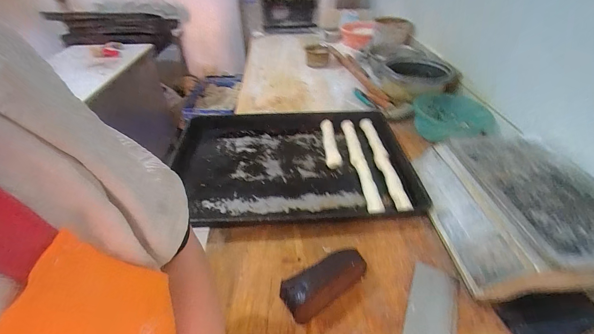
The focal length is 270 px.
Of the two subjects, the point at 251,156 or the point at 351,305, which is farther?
the point at 251,156

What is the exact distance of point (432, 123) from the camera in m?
0.939

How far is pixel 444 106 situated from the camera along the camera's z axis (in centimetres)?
99.1

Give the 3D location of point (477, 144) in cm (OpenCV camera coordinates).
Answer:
(44.2, -5.6, 66.7)

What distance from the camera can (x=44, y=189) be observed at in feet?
0.540

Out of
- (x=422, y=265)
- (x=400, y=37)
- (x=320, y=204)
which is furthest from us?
(x=400, y=37)

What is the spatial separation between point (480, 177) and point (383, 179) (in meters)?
0.225

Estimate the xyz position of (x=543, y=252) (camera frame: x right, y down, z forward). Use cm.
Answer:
(39.7, 13.8, 43.7)

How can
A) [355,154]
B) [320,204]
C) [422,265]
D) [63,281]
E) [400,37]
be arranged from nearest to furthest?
1. [63,281]
2. [422,265]
3. [320,204]
4. [355,154]
5. [400,37]

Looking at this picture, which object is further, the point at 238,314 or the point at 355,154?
the point at 355,154

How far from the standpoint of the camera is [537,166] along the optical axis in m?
0.593

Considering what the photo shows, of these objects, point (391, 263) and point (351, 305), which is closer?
point (351, 305)

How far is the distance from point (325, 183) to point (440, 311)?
36.1cm

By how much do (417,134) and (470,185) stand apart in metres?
0.431

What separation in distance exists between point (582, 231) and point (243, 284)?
1.934 feet

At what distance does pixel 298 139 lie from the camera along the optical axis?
0.880 metres

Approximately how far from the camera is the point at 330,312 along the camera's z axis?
0.460 metres

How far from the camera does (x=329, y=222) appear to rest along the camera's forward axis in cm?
59.1

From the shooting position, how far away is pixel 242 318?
0.456m

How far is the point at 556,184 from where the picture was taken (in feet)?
1.768

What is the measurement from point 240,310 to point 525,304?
55.7 centimetres

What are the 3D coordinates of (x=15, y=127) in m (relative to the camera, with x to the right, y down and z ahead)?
(-0.157, -0.022, 0.152)

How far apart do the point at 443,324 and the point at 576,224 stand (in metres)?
0.286
